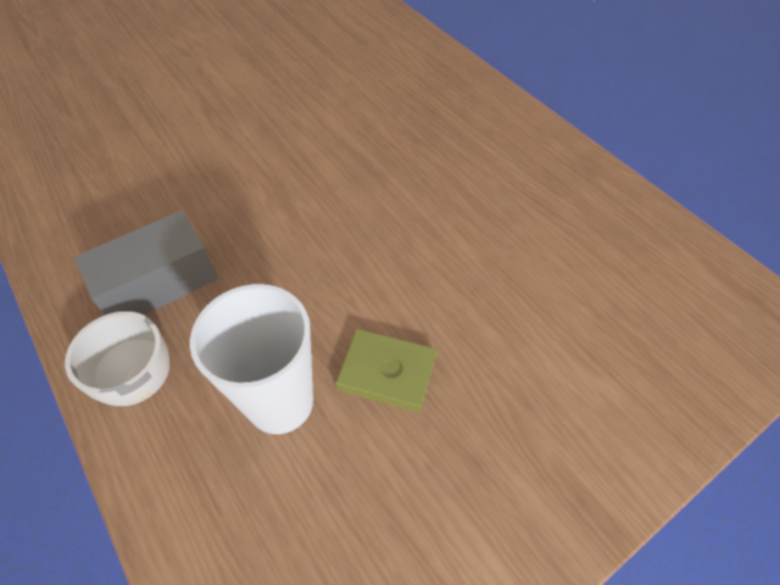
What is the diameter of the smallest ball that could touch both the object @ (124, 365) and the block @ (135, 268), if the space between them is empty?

1.1 centimetres.

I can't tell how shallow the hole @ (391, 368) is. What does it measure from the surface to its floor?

0.3 centimetres.

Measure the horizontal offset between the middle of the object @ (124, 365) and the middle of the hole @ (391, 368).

20.8 centimetres.

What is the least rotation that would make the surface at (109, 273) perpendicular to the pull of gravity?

0 degrees.

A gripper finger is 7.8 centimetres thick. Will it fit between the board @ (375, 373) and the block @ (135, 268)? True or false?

True.

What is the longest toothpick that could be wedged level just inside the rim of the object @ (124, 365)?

6.1 centimetres.

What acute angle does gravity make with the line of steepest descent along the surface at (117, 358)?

90 degrees.

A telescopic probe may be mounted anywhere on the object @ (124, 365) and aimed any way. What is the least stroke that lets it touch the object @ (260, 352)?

6.2 centimetres.

